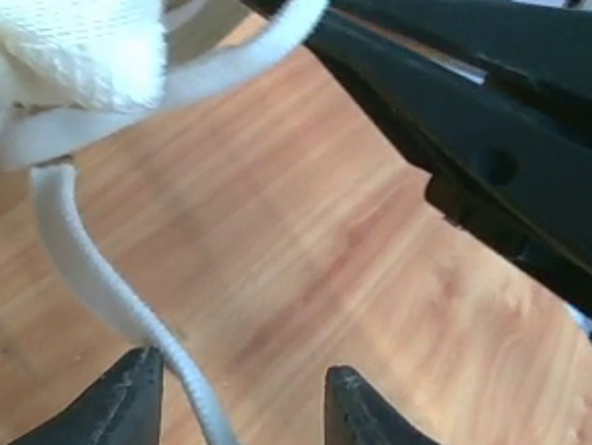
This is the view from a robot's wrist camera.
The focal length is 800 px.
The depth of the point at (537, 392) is 17 in.
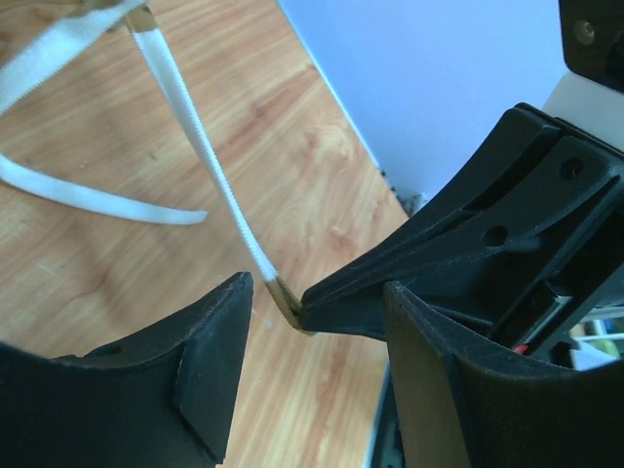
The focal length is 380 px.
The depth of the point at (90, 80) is 8 in.
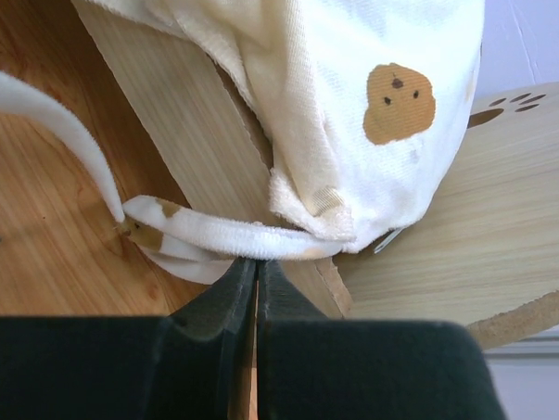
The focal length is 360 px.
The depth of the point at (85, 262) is 8 in.
